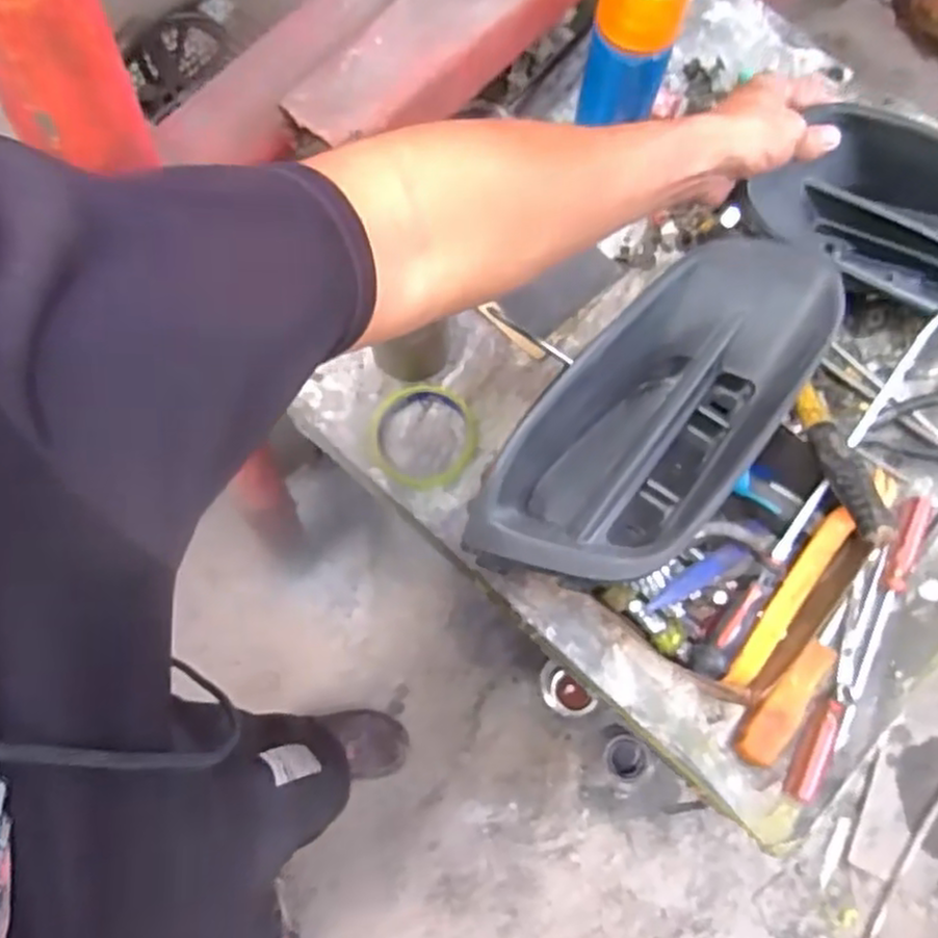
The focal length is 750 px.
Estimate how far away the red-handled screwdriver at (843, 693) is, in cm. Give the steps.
Edges: (884, 589), (795, 802)
True span parallel to the image plane ≈ 18.1 cm
Apparent span = √((884 − 795)² + (802 − 589)²) = 231 px
Depth = focal length × true span / apparent span = 750 × 18.1 / 231 = 58.8 cm
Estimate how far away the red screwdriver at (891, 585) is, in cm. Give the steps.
Edges: (923, 494), (842, 698)
True span parallel to the image plane ≈ 17.7 cm
Apparent span = √((923 − 842)² + (698 − 494)²) = 219 px
Depth = focal length × true span / apparent span = 750 × 17.7 / 219 = 60.6 cm
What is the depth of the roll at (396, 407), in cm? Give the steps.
Edges: (367, 437), (479, 437)
True span parallel to the image plane ≈ 9.7 cm
Apparent span = 479 − 367 = 112 px
Depth = focal length × true span / apparent span = 750 × 9.7 / 112 = 65.0 cm
